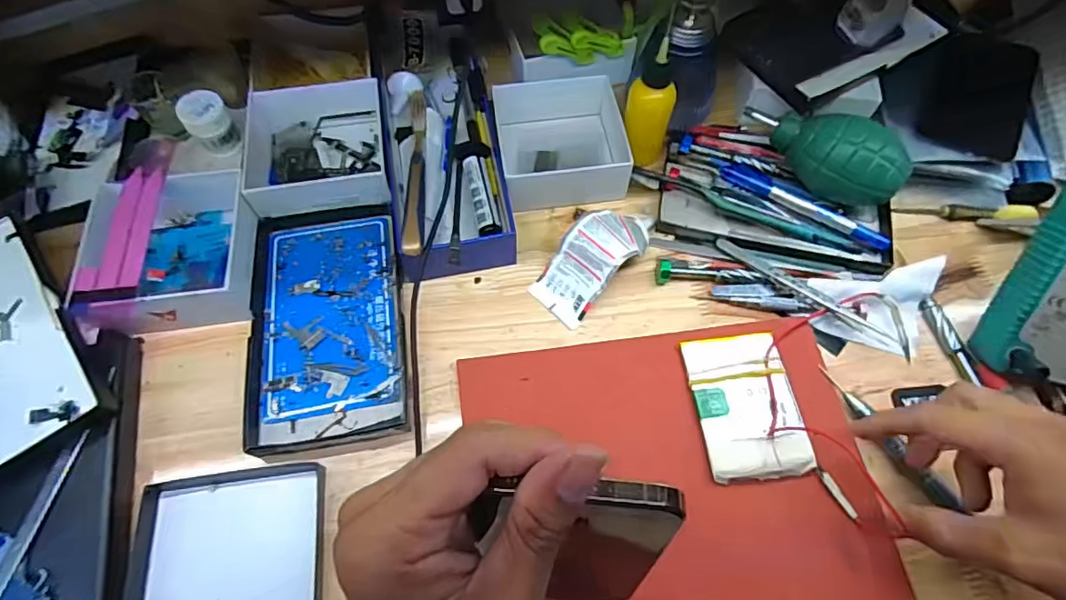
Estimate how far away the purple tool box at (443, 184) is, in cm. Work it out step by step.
Edge pixels: (406, 70), (436, 278)
True span ≈ 16.2 cm
Span in the image = √((436 - 406)² + (278 - 70)²) = 210 px
Focal length ≈ 540 px
Distance from the camera = focal length × true span / span in the image = 540 × 16.2 / 210 = 41.7 cm
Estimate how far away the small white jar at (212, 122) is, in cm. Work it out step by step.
Edge pixels: (188, 92), (231, 153)
True span ≈ 6.0 cm
Span in the image = √((231 - 188)² + (153 - 92)²) = 75 px
Distance from the camera = focal length × true span / span in the image = 540 × 6.0 / 75 = 43.2 cm
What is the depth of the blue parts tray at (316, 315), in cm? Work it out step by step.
Edge pixels: (322, 211), (322, 449)
True span ≈ 16.6 cm
Span in the image = 449 - 211 = 238 px
Distance from the camera = focal length × true span / span in the image = 540 × 16.6 / 238 = 37.7 cm
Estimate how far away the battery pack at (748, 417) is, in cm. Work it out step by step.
Edge pixels: (729, 336), (767, 479)
True span ≈ 9.6 cm
Span in the image = √((767 - 729)² + (479 - 336)²) = 148 px
Distance from the camera = focal length × true span / span in the image = 540 × 9.6 / 148 = 35.0 cm
